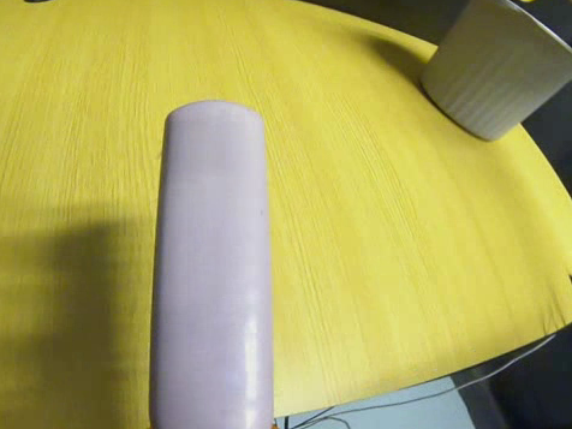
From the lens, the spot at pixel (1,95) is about 0.278 m away.
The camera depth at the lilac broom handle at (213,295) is 0.106 m.
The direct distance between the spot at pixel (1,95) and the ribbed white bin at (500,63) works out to 0.598 m.
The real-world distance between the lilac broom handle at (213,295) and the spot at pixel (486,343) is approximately 0.332 m.
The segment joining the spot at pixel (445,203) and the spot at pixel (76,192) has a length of 0.372 m.
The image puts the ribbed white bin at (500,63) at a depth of 0.436 m.
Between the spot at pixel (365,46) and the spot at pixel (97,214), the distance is 0.557 m.
